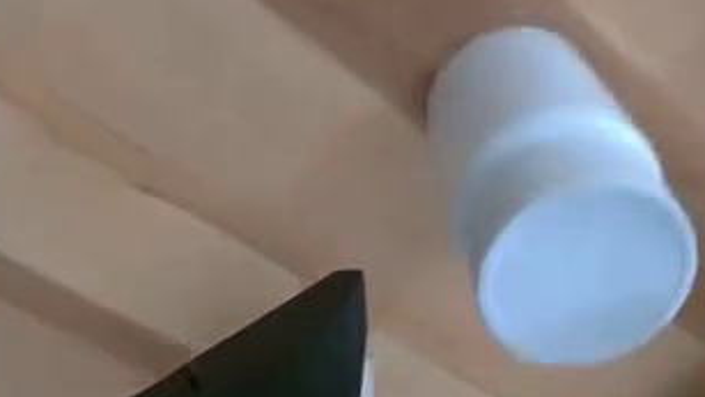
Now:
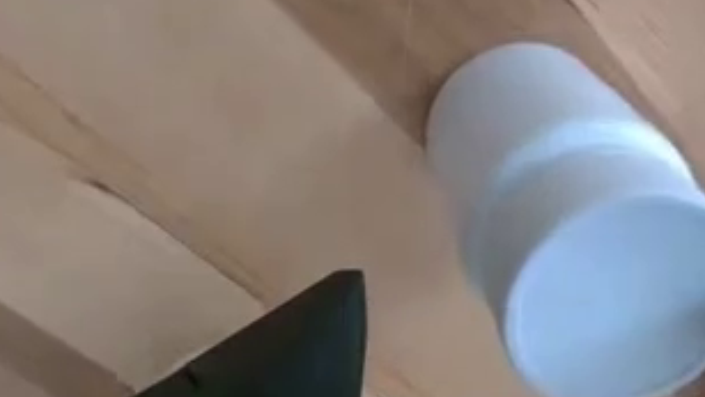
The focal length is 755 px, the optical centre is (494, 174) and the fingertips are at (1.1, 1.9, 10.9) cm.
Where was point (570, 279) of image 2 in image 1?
[531, 254]
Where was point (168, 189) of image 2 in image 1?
[209, 189]
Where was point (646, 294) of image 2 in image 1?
[610, 268]
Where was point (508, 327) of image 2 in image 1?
[482, 304]
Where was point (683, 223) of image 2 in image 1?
[639, 208]
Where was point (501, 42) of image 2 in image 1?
[486, 29]
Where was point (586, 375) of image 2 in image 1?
[561, 338]
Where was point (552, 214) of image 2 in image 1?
[516, 204]
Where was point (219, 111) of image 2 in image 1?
[241, 118]
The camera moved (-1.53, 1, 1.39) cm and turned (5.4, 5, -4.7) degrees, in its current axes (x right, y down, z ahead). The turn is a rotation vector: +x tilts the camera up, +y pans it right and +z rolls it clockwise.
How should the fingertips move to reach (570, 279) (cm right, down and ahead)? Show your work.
Same point in image 1: (531, 254)
Lens distortion: small
Corrected for the turn = (531, 254) rotated by (-5.4, -5, 4.7) degrees = (455, 327)
Parallax in x = 455 - 570 = -115 px
Pixels from centre = 455 - 494 = -39 px
Depth = (focal length * move right - pixels from centre * move ahead) / parallax = (755 * (-1.53) - (-39) * 1.39) / (-115) = (-1155.15 - (-54.21)) / (-115) = -1100.94 / (-115) = 9.6 cm
Right of the camera = (x - centre x) * depth / focal length = (570 - 494) * 9.6 / 755 = 1.0 cm
Down from the camera = (y - centre y) * depth / focal length = (279 - 174) * 9.6 / 755 = 1.3 cm
From the fingertips = (right, down, depth) - fingertips = (1.0, 1.3, 9.6) - (1.1, 1.9, 10.9) = (-0.1, -0.6, -1.3) cm
If I closed now, would that point be between the fingertips? yes
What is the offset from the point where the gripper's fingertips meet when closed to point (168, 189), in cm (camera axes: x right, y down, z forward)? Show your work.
Same point in image 1: (209, 189)
Lens distortion: small
Corrected for the turn = (209, 189) rotated by (-5.4, -5, 4.7) degrees = (126, 235)
Parallax in y = 235 - 189 = 46 px
Pixels from centre = 235 - 174 = 61 px
Depth = (focal length * move down - pixels from centre * move ahead) / parallax = (755 * 1 - 61 * 1.39) / 46 = (755 - 84.79) / 46 = 670.21 / 46 = 14.6 cm
Right of the camera = (x - centre x) * depth / focal length = (168 - 494) * 14.6 / 755 = -6.3 cm
Down from the camera = (y - centre y) * depth / focal length = (189 - 174) * 14.6 / 755 = 0.3 cm
From the fingertips = (right, down, depth) - fingertips = (-6.3, 0.3, 14.6) - (1.1, 1.9, 10.9) = (-7.4, -1.6, 3.7) cm
If I closed now, would that point be between the fingertips? no
